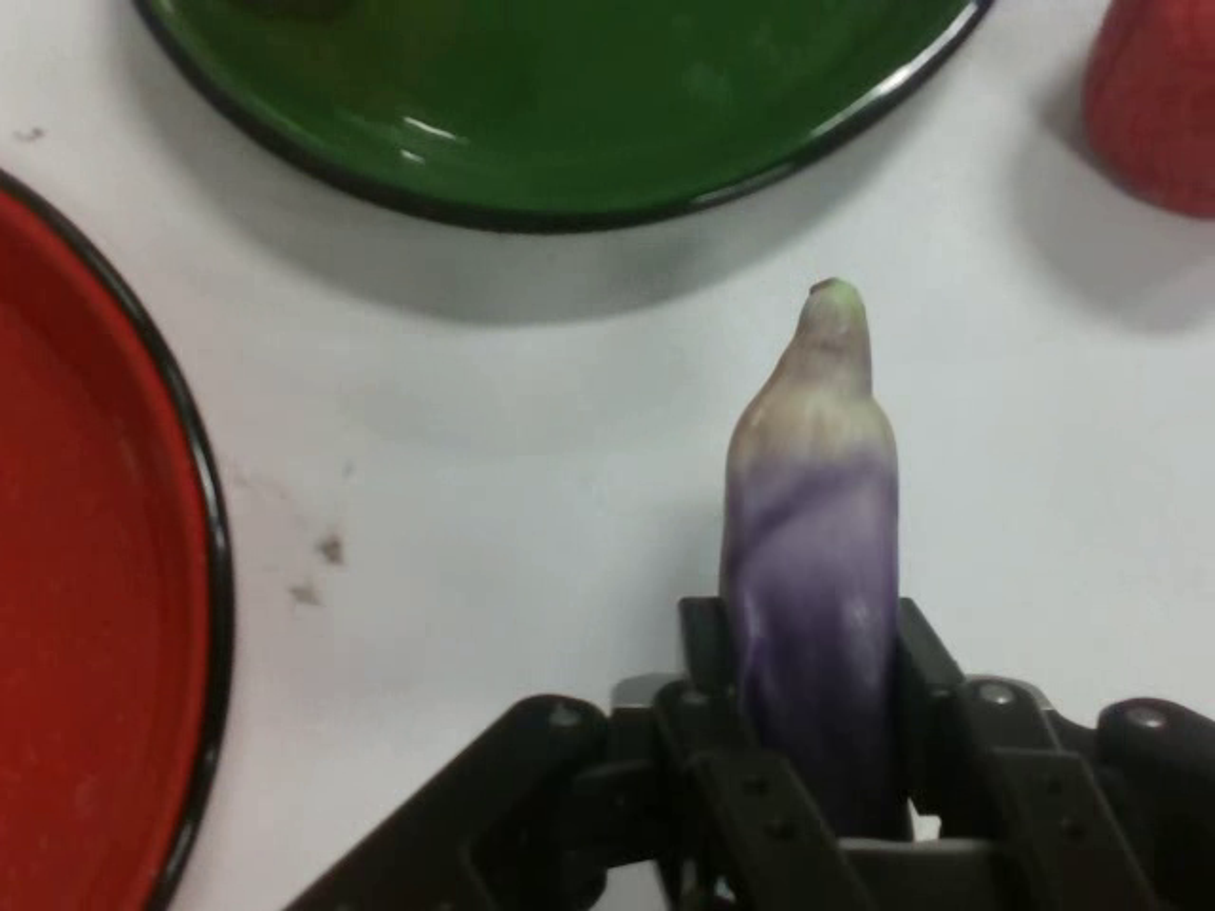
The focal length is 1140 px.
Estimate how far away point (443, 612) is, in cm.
24.5
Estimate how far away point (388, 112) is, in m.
0.260
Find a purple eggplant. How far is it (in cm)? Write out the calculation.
Position in the image: (811, 473)
Endpoints: (723, 561), (896, 557)
Size in pixels = sqrt((896 - 723)**2 + (561 - 557)**2) = 173 px
Actual size ~ 2.4 cm
Distance from the camera = focal length * actual size / size in pixels = 1140 * 2.4 / 173 = 15.8 cm
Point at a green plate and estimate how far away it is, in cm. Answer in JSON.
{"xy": [528, 114], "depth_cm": 25.9}
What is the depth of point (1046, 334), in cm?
24.8
